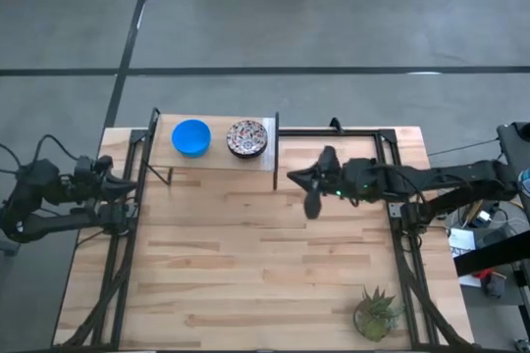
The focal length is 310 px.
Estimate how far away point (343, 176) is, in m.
0.71
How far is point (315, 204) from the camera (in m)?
0.68
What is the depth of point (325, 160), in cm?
67.6
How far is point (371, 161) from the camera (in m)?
0.62
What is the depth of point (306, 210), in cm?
69.5
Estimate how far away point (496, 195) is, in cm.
67.4
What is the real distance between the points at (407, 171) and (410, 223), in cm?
28.4
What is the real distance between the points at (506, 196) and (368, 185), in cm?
33.0
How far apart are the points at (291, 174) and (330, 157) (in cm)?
12.1
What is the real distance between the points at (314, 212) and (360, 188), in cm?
11.3
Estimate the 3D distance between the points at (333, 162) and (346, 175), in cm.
5.2
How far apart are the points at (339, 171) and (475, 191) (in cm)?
33.6
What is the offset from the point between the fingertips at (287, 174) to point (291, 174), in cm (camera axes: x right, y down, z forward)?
1.1, 0.0, -1.3
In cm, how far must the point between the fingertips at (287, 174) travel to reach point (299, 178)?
4.4
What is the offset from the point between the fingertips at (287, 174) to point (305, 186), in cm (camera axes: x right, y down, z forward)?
4.3, 3.1, -2.2
